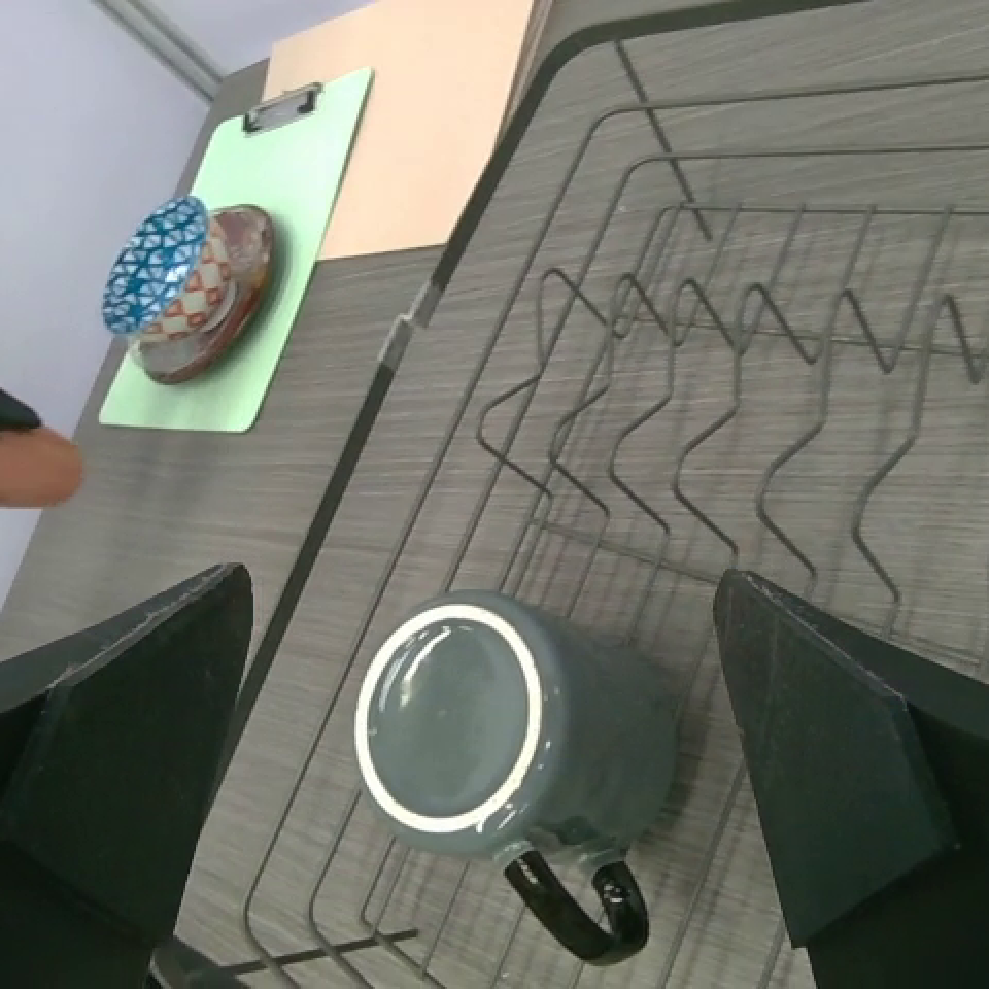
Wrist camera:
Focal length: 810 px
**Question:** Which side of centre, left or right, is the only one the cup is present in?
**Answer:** left

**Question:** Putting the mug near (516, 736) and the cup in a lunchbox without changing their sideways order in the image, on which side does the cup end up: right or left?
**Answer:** left

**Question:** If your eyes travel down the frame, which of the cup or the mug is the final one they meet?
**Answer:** the mug

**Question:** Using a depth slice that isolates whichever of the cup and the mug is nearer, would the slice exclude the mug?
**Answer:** no

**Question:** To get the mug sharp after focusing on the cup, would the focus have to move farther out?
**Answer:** no

